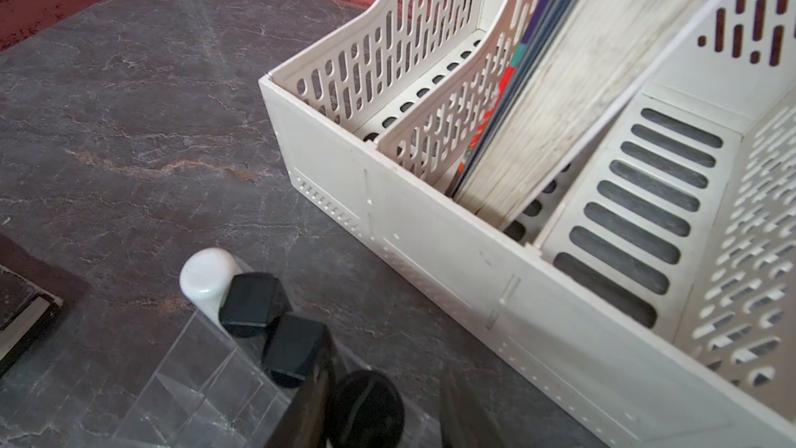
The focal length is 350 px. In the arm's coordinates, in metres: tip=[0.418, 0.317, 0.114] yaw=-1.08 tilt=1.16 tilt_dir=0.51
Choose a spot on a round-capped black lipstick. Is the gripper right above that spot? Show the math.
Round-capped black lipstick: pixel (366, 417)
Where the gripper would land: (381, 393)
Gap right in the image ≈ -0.002 m
Gap up in the image ≈ -0.007 m
Image right, in the arm's axes = (cos(yaw), sin(yaw)) = (cos(-1.08), sin(-1.08)) = (0.471, -0.882)
Image up, in the arm's axes = (-sin(yaw), cos(yaw)) = (0.882, 0.471)
Move = gap right × image right + gap up × image up = -0.002 × (0.471, -0.882) + (-0.007) × (0.882, 0.471) = (-0.007, -0.002) m
New position = tip + move = (0.418, 0.317) + (-0.007, -0.002) = (0.411, 0.315) m
Distance to move = √((-0.007)² + (-0.002)²) = 0.007 m
Lined up (within 0.02 m)? 0.007 < 0.02, so yes
